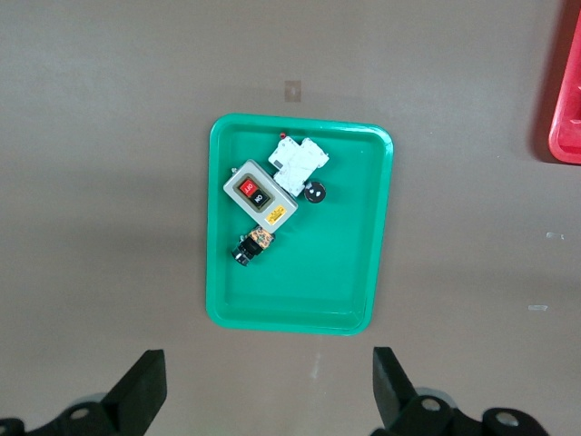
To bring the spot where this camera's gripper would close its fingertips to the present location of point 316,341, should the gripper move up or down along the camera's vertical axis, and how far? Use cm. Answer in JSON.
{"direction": "down", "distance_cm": 14.4}

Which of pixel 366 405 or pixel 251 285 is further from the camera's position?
pixel 366 405

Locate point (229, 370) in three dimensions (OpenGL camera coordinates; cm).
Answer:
(-11.3, -26.0, -61.6)

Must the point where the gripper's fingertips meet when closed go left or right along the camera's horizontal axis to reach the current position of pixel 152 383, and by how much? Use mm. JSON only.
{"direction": "left", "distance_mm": 45}

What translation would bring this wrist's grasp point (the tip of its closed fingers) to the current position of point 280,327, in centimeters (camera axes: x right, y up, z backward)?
(-1.1, -10.9, -40.6)

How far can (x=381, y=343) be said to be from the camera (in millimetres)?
605

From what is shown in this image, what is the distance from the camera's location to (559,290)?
58.3cm

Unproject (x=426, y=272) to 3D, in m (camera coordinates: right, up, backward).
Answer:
(0.218, -0.084, -0.575)

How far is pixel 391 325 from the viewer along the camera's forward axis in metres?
0.597

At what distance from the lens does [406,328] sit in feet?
1.965

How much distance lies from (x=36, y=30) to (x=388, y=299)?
66.1 cm

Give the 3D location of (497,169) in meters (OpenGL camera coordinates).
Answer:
(0.313, 0.081, -0.537)

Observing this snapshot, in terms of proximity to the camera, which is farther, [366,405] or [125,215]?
[366,405]

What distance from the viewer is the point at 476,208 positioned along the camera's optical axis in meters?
0.551

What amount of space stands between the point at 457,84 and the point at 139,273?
1.878 feet

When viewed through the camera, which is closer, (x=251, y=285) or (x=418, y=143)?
(x=418, y=143)

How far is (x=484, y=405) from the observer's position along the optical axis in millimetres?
636

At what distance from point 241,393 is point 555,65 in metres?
0.722

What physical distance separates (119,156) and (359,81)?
0.375m

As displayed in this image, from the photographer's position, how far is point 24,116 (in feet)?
1.694

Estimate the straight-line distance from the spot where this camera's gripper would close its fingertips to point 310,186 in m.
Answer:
0.346

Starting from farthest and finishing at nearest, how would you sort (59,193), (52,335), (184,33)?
(52,335) > (59,193) > (184,33)

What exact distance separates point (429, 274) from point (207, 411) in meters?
0.465

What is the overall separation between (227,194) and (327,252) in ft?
0.593

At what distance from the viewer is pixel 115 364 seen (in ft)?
2.012

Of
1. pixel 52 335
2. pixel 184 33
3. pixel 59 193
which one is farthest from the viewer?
pixel 52 335

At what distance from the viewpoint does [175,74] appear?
0.504m
